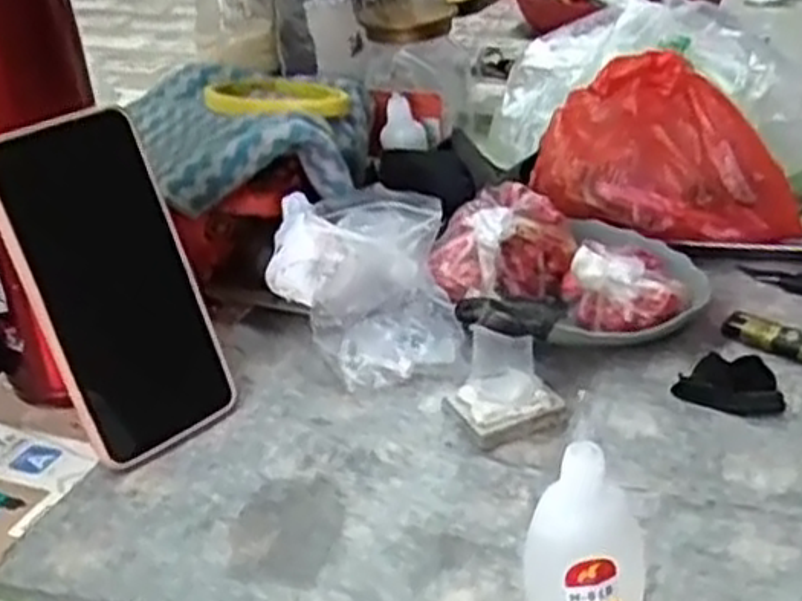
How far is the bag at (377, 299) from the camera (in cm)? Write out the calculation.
Endpoints: (373, 185), (373, 390)
Actual span ≈ 11.5 cm
Span in pixels = 390 − 185 = 205 px
Focal length ≈ 990 px
Depth = focal length × actual span / span in pixels = 990 × 11.5 / 205 = 55.5 cm
